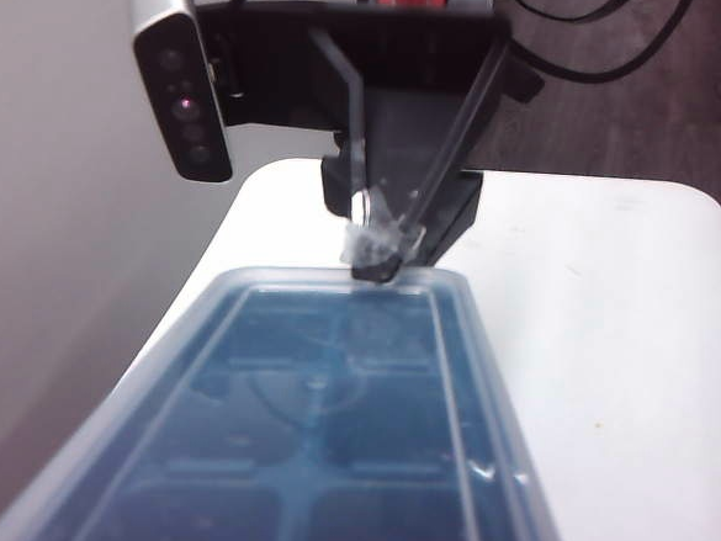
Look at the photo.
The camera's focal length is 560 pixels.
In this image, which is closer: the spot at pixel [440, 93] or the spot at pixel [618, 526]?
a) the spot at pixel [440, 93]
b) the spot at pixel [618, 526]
a
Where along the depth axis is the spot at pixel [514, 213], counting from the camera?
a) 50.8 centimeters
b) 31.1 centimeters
a
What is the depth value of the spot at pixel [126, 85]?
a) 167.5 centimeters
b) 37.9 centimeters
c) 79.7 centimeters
c
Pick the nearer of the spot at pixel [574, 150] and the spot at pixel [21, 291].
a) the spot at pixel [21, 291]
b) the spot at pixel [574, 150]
a
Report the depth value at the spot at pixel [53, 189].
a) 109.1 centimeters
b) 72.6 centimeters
b
